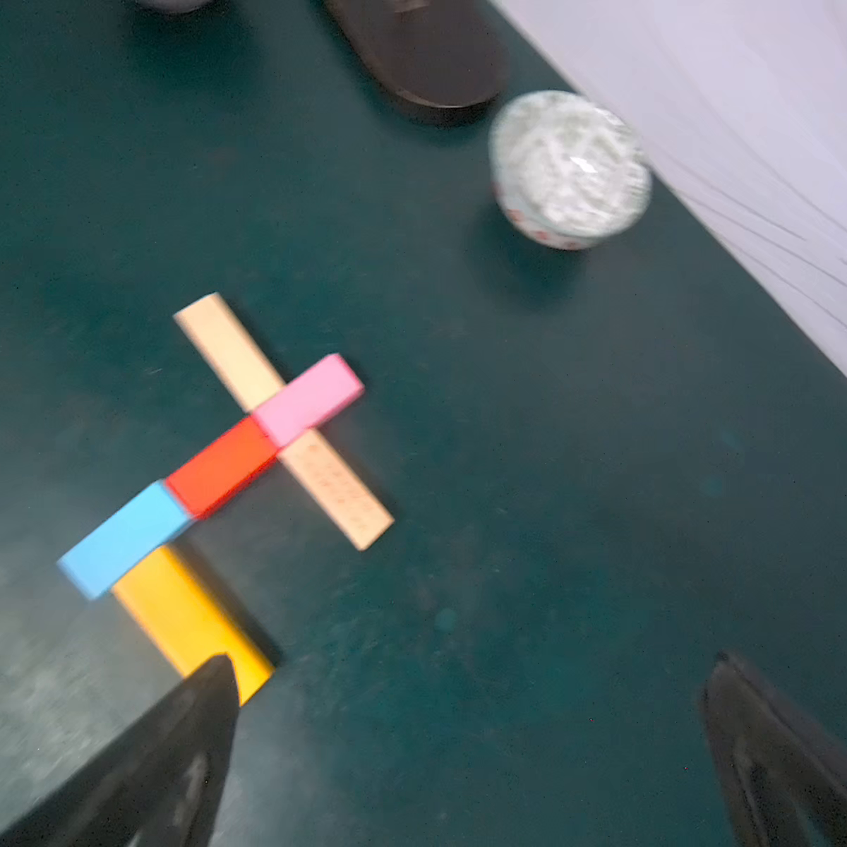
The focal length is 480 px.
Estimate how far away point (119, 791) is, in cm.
7.0
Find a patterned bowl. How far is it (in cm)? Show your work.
Pixel: (569, 167)
Opposite edges: (528, 93), (602, 241)
Span in pixels = √((602 - 528)² + (241 - 93)²) = 165 px
Actual span ≈ 12.5 cm
Distance from the camera = focal length · actual span / span in pixels = 480 · 12.5 / 165 = 36.4 cm
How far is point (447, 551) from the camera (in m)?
0.317
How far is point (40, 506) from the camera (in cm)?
27.3
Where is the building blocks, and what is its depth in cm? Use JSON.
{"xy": [221, 468], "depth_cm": 28.6}
